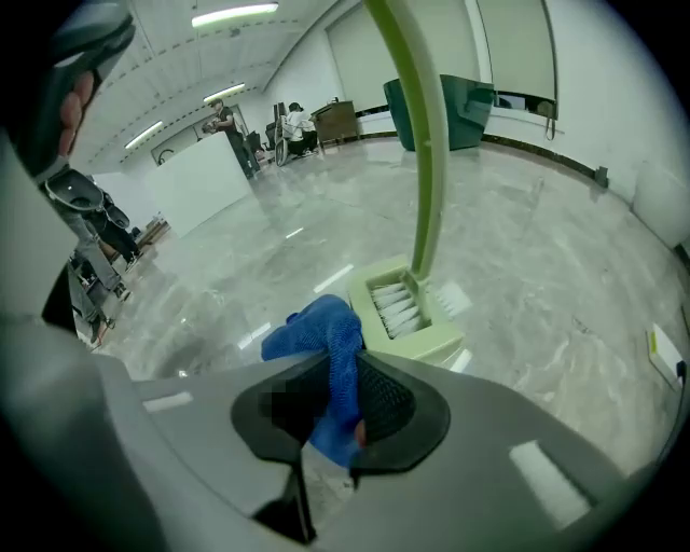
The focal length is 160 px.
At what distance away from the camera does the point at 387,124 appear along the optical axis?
6.959 ft

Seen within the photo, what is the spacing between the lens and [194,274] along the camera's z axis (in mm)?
462

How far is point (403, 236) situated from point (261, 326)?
0.333 metres

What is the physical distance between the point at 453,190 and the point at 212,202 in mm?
1524

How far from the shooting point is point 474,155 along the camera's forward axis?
759mm

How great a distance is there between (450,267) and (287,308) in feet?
0.965

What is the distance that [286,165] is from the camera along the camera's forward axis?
2003 millimetres

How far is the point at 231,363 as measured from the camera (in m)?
0.217

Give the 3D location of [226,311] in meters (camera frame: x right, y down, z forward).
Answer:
(-0.261, 0.090, 0.303)

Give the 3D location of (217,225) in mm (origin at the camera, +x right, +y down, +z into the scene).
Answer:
(-761, -259, 794)

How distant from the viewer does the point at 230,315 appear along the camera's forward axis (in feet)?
0.959

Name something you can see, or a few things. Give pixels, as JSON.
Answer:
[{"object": "blue cloth", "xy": [321, 334]}, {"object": "white bristles", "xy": [400, 307]}]

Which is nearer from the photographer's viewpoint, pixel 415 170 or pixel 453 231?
pixel 453 231

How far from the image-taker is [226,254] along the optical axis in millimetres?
485

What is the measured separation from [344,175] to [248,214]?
546 mm

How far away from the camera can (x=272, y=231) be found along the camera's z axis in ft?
1.681

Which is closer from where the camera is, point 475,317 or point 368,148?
point 475,317

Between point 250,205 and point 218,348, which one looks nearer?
point 218,348
